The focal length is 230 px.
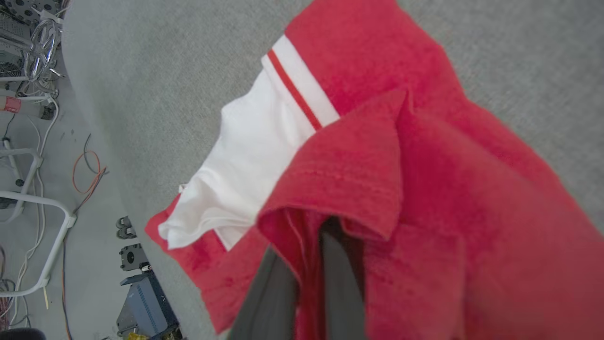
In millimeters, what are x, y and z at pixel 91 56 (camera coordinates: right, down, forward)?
(-230, -123, 246)

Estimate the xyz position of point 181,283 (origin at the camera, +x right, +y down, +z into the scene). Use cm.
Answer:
(-8.6, 8.4, 16.7)

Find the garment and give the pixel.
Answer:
(424, 212)

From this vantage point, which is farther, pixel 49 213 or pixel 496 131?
pixel 49 213

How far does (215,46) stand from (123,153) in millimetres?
136

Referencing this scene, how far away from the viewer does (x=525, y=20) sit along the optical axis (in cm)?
8.8

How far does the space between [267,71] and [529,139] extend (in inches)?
4.61

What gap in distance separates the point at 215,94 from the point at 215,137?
0.094ft

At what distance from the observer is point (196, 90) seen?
6.35 inches

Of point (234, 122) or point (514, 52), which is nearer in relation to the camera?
point (514, 52)

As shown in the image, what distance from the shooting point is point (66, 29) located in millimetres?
289

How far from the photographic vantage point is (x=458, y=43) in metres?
0.097

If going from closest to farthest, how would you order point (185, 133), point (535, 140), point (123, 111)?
point (535, 140)
point (185, 133)
point (123, 111)

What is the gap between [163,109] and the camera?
0.586 feet

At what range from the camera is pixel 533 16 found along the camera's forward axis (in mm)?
86

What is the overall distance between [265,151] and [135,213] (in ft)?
0.506

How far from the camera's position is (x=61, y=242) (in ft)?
3.579

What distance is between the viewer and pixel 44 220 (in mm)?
1156
